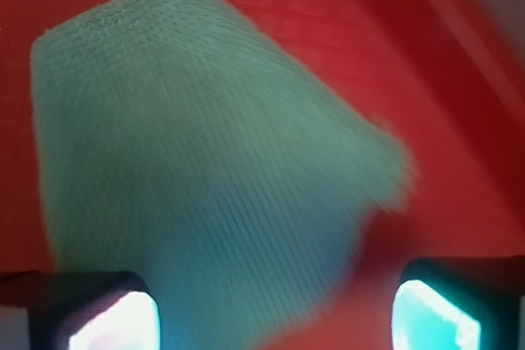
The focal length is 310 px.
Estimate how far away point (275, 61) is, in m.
0.10
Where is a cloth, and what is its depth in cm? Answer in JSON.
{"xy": [210, 175], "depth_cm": 9.3}
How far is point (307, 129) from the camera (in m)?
0.10
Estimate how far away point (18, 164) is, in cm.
9.0
